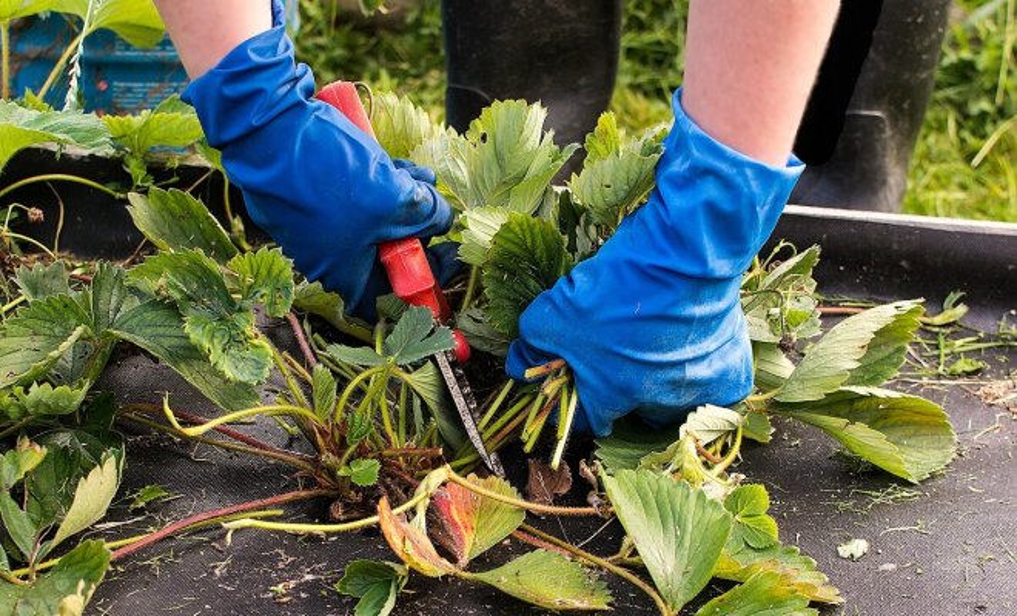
**Question:** In the real world which is larger: the green strawberry leaf at 885,428 or the pruning shears at 419,288?
**Answer:** The pruning shears, I'd say.

**Question:** Quick one: is the red-tinged leaf at 475,518 under 10 millimeters wide?
**Answer:** Nope.

**Question:** What is the distance between the camera and the metal shear blade at 466,408?
**Answer:** The metal shear blade at 466,408 sits about 828 millimeters away.

**Question:** What's the z-distance of the blue plastic crate at 99,66 from the camera?
**Answer:** I'd estimate 1199 millimeters.

